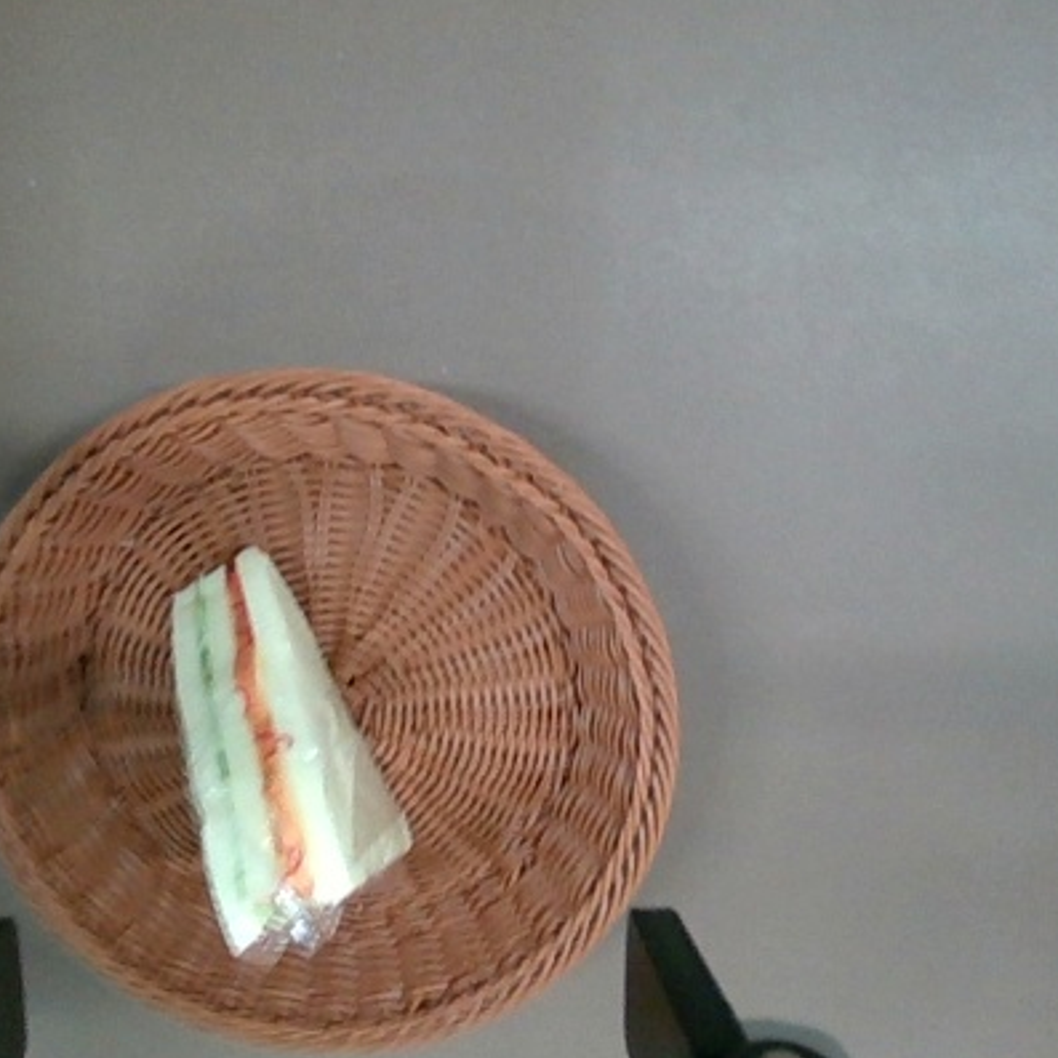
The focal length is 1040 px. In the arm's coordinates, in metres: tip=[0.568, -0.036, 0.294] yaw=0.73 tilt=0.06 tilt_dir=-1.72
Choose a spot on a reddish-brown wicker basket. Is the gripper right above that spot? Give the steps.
Reddish-brown wicker basket: pixel (478, 606)
Spot straight below the gripper: (465, 575)
Error right in the image ≈ 0.006 m
Error up in the image ≈ -0.013 m
Image right, in the arm's axes = (cos(yaw), sin(yaw)) = (cos(0.73), sin(0.73)) = (0.745, 0.667)
Image up, in the arm's axes = (-sin(yaw), cos(yaw)) = (-0.667, 0.745)
Move = error right · image right + error up · image up = 0.006 · (0.745, 0.667) + (-0.013) · (-0.667, 0.745) = (0.013, -0.006) m
Goal = tip + move = (0.568, -0.036) + (0.013, -0.006) = (0.581, -0.042) m
Length of the move = √(0.013² + (-0.006)²) = 0.014 m
Lined up (within 0.02 m)? 0.014 < 0.02, so yes
